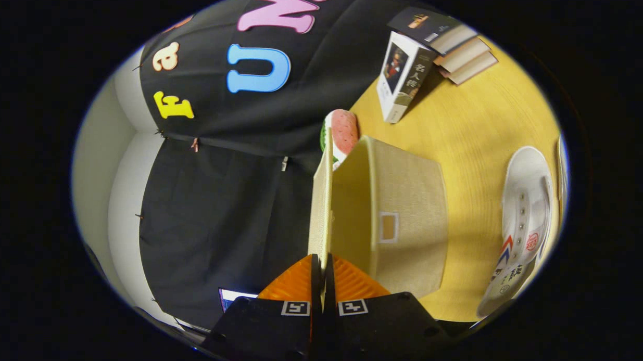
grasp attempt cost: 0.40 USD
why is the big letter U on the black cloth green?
It isn't green, the letter U is light blue.

Compute the norm of the vector from the spot at (424, 148) to the spot at (203, 198). Report lengths in cm. A rough figure will do.
119 cm

So how far is the beige woven-fabric storage box located at (408, 221) from the spot at (212, 94) in cm? A rough figure will do.
103 cm

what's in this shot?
A gripper with orange fingers is at a beige fabric bin on a yellow wood-grain table, with books, a white item with red markings and a black cloth with colorful letters around it.

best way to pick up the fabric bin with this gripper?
Pinch one side wall by its rim

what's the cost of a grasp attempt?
0.40 USD

